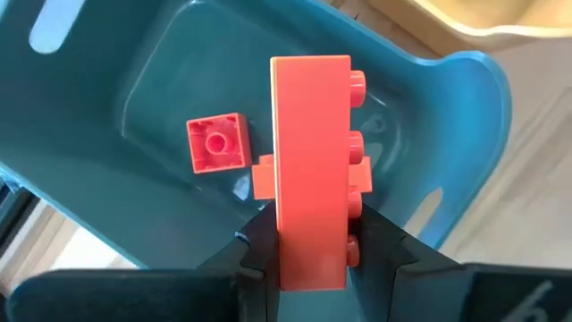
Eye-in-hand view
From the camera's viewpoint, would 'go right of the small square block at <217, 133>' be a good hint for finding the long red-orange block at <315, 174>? Yes
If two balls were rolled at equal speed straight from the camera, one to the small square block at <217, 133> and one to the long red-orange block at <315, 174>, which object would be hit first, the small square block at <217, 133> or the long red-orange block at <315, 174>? The long red-orange block
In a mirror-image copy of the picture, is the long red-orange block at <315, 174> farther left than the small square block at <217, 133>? Yes
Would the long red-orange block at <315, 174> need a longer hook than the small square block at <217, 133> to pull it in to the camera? No
